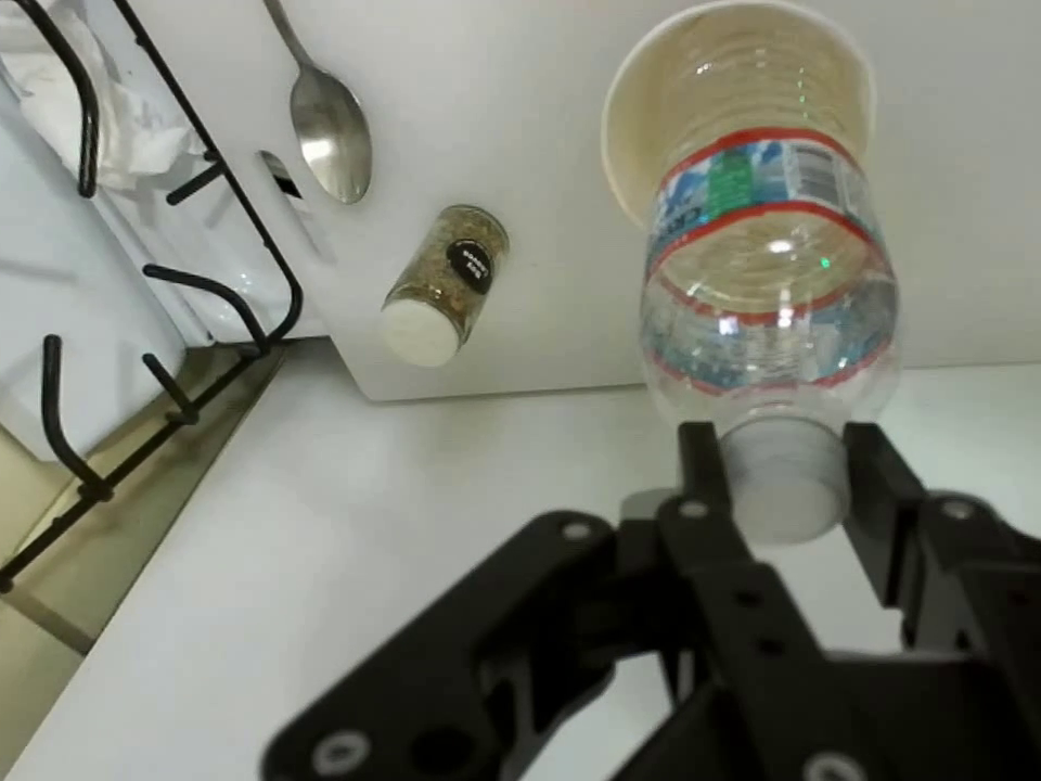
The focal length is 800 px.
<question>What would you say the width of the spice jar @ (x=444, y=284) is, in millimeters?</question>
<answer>Best guess: 40 millimeters.</answer>
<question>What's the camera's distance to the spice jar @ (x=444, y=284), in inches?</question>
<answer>About 15.0 inches.</answer>
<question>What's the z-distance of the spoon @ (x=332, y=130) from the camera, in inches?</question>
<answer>It's about 15.5 inches away.</answer>
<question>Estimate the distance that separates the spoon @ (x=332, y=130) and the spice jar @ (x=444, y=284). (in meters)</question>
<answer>0.099 meters</answer>
